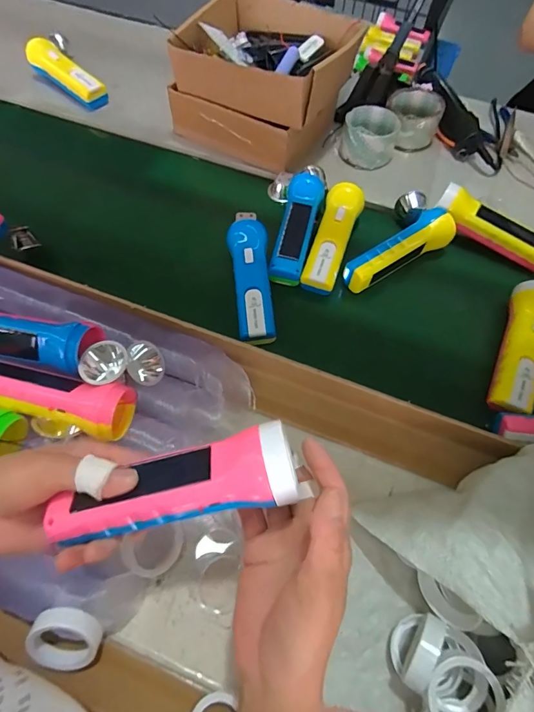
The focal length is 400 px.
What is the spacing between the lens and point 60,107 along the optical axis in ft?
2.241

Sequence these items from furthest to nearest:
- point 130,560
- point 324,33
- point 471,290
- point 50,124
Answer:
1. point 50,124
2. point 324,33
3. point 471,290
4. point 130,560

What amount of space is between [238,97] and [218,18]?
0.190 m

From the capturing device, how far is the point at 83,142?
676mm

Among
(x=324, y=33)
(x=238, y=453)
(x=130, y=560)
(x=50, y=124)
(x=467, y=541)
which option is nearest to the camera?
(x=238, y=453)

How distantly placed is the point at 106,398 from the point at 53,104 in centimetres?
61.2

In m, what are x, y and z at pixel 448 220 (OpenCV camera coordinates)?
(0.238, -0.177, 0.530)

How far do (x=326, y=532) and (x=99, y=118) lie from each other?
74.3cm

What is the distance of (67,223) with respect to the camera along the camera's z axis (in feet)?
2.196

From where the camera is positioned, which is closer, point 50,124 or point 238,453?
point 238,453

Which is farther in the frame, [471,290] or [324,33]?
[324,33]

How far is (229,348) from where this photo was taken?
431mm

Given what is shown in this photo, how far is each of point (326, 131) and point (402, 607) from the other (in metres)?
0.653

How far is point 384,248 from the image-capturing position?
0.507 m

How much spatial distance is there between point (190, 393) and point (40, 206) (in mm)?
508

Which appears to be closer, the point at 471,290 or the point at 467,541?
the point at 467,541

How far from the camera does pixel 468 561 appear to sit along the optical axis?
0.989 feet

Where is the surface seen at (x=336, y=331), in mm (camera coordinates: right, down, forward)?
(94, -33, 544)

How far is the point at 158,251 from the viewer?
2.204 ft

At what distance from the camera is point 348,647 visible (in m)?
0.345

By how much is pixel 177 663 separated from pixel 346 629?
146 millimetres

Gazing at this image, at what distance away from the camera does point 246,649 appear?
0.783 feet

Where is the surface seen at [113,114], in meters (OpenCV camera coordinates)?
(-0.260, -0.408, 0.682)
